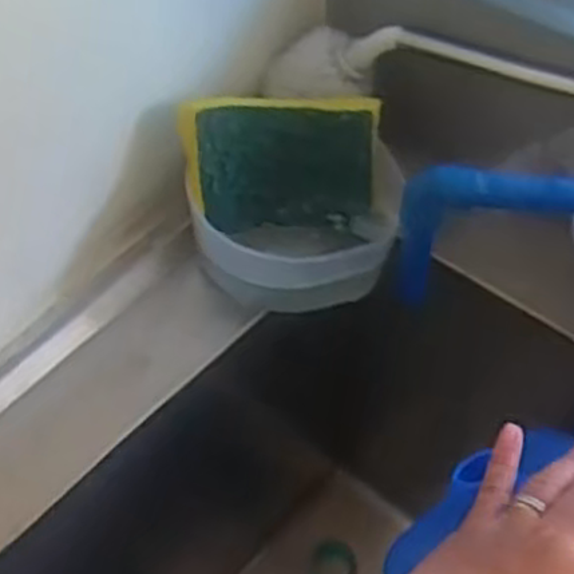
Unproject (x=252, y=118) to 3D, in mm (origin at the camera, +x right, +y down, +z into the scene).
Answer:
(-24, -114, 637)

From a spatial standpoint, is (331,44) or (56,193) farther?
(331,44)

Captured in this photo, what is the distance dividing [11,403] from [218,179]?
202 millimetres

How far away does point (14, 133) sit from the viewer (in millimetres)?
556

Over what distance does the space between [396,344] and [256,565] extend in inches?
10.58

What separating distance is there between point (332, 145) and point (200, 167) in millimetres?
101

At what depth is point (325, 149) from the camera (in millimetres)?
665

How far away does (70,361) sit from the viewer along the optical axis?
62.3cm

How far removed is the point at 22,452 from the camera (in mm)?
581

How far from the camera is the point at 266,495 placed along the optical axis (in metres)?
0.938

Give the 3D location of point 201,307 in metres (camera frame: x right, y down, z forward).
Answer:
(-0.062, 0.014, 0.669)

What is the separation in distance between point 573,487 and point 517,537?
0.049 meters

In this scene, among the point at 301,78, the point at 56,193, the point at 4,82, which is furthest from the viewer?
the point at 301,78

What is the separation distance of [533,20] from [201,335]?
0.994 ft

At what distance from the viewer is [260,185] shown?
651 mm

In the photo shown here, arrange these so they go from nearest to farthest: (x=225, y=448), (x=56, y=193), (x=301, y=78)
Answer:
(x=56, y=193)
(x=301, y=78)
(x=225, y=448)

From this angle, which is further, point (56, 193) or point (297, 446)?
point (297, 446)

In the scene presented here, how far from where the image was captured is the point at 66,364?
62.1cm

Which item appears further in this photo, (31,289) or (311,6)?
(311,6)

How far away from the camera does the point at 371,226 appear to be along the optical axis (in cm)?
66.0

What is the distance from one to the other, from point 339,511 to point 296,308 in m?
0.388

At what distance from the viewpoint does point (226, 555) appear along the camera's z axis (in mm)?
929

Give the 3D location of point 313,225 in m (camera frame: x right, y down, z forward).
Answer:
(0.018, -0.043, 0.668)
